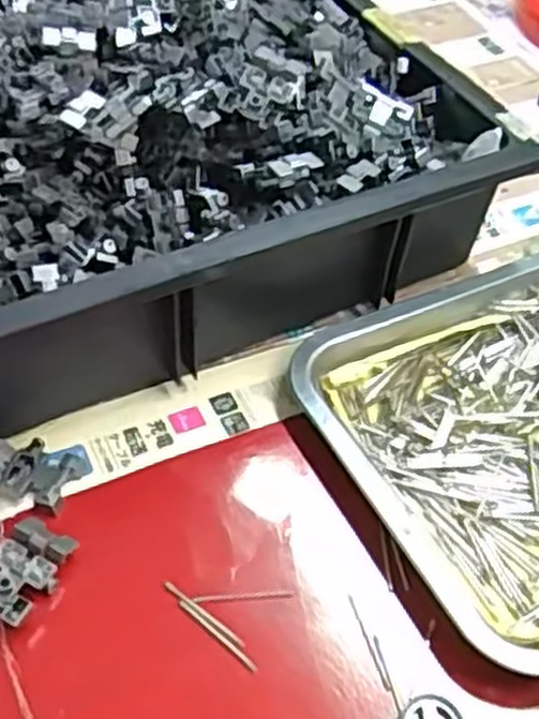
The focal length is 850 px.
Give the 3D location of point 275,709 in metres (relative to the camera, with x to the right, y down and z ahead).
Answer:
(0.003, 0.142, 0.340)

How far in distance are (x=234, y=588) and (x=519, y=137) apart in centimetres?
29.2

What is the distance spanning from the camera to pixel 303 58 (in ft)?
1.606

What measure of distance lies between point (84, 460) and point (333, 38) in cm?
28.9

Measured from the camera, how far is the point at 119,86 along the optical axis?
1.564 feet

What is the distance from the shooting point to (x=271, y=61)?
1.550 feet

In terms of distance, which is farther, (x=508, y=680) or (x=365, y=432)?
(x=365, y=432)

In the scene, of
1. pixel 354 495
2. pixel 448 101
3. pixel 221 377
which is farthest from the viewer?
pixel 448 101

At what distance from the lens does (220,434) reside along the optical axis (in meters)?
0.441

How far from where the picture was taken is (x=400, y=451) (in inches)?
16.67

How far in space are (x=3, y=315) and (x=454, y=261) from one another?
29.0 centimetres

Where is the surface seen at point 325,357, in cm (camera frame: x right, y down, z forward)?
(3.0, -0.1, 45.7)

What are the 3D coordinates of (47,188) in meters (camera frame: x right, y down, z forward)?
(-0.118, -0.091, 0.464)

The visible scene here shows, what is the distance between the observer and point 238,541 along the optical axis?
15.47 inches

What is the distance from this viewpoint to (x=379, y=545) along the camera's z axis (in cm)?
39.3

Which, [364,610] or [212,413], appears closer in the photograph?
[364,610]

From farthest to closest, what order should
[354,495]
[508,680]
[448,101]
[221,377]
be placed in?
1. [448,101]
2. [221,377]
3. [354,495]
4. [508,680]

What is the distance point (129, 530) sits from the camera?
39.1cm

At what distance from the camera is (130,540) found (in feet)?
1.270

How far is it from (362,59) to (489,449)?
0.260m

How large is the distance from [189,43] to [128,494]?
0.269 m

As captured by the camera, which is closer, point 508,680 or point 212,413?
point 508,680

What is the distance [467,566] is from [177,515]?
137mm
